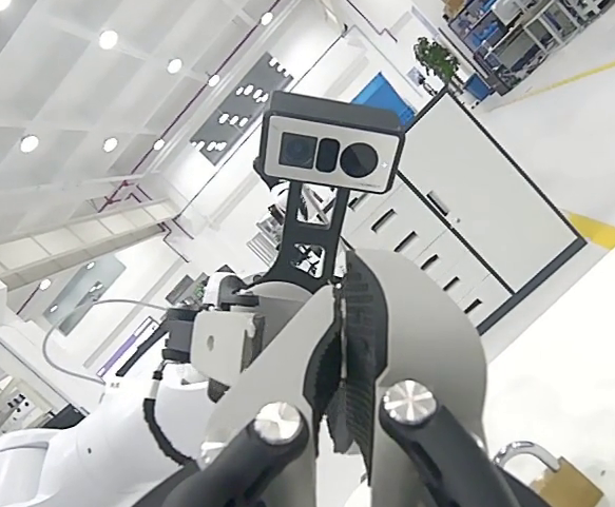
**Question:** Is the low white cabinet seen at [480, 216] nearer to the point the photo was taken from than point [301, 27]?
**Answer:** yes

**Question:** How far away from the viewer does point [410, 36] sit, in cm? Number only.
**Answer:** 603.5

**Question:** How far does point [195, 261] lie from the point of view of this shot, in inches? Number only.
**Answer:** 245.6

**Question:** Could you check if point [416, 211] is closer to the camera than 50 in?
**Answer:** no

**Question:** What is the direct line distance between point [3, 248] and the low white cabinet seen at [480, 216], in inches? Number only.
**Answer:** 208.9

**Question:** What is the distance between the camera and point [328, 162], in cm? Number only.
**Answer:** 24.0

